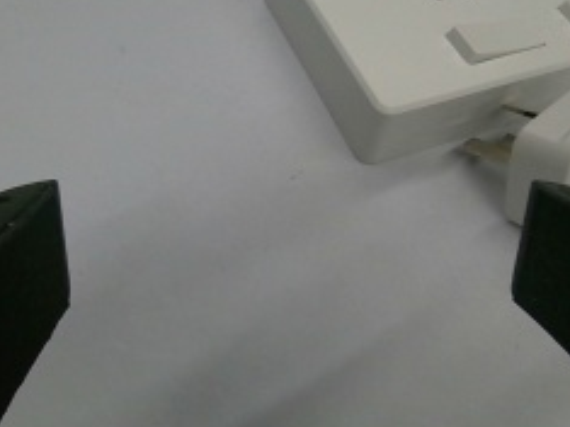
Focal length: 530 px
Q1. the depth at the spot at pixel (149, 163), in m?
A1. I'd say 0.163 m.

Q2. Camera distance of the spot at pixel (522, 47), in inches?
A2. Roughly 6.6 in from the viewpoint.

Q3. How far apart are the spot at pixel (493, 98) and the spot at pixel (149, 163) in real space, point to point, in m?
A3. It comes to 0.109 m.

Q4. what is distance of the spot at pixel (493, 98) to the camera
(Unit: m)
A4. Depth: 0.165 m.

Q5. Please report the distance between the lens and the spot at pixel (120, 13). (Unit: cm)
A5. Approximately 19.6 cm.

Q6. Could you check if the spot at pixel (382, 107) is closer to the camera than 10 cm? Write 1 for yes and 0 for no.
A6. 0

